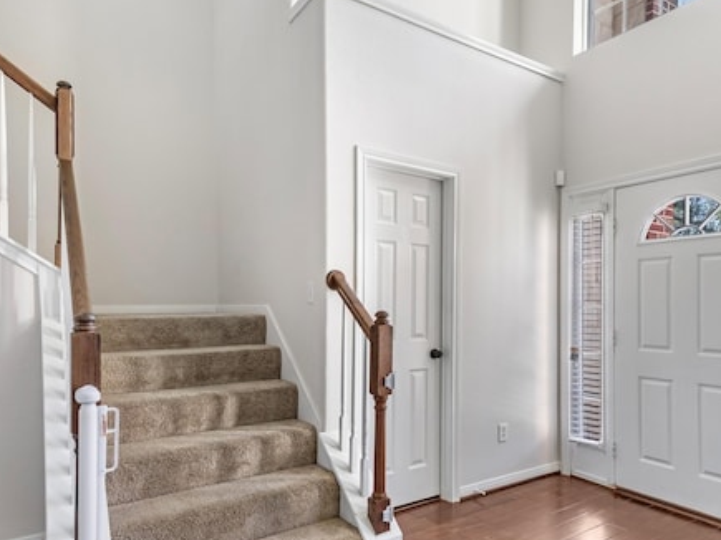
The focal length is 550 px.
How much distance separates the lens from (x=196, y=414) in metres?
2.86

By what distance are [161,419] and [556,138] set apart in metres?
3.26

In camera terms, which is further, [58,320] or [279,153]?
[279,153]

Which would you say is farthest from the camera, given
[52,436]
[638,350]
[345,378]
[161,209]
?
[161,209]

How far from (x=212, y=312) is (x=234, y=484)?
1840 millimetres

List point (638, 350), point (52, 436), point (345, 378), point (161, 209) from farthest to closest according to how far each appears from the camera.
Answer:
point (161, 209), point (638, 350), point (345, 378), point (52, 436)

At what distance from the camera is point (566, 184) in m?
4.01

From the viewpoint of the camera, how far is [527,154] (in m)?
3.89

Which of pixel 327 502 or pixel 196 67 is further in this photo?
pixel 196 67

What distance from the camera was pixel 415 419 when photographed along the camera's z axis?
343 centimetres

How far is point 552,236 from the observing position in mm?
4010

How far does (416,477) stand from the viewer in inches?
134

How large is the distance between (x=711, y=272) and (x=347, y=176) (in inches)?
88.5

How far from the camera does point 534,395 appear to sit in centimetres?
385

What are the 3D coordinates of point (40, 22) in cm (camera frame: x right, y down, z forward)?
(-208, -162, 385)

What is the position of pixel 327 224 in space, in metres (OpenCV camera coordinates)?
(-0.17, -0.25, 3.01)

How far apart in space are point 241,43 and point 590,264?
297cm

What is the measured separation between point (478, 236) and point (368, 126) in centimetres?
105

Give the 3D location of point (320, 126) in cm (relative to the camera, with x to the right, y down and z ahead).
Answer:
(-21, -78, 305)

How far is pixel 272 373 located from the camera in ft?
11.1

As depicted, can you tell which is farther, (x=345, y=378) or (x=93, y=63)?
(x=93, y=63)

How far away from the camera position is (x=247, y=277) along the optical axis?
3930 millimetres

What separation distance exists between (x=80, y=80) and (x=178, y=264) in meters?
1.39
